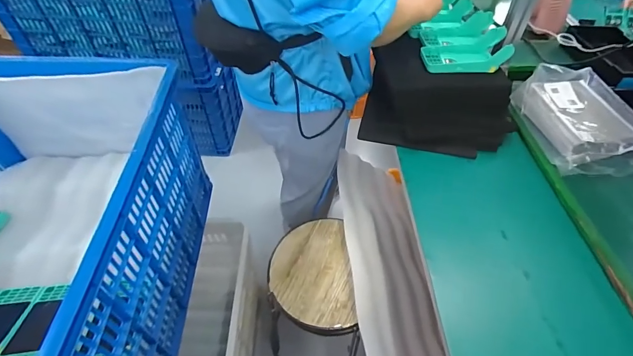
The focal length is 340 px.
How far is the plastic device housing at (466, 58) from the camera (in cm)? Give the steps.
Edge pixels: (420, 55), (513, 54)
Physical size ≈ 19.4 cm
Apparent size = √((513 - 420)² + (55 - 54)²) = 93 px
Depth = focal length × physical size / apparent size = 340 × 19.4 / 93 = 70.9 cm
